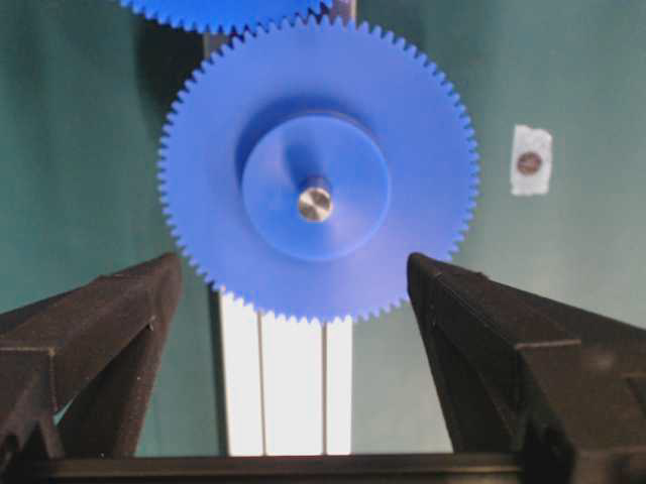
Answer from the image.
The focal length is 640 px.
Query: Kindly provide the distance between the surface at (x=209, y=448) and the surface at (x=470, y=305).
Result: Looks like 26.8 cm.
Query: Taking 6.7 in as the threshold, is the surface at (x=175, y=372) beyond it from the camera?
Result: Yes.
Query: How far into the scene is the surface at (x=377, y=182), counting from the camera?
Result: Roughly 23.4 cm from the viewpoint.
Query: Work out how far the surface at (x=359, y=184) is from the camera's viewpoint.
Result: The depth is 23.4 cm.
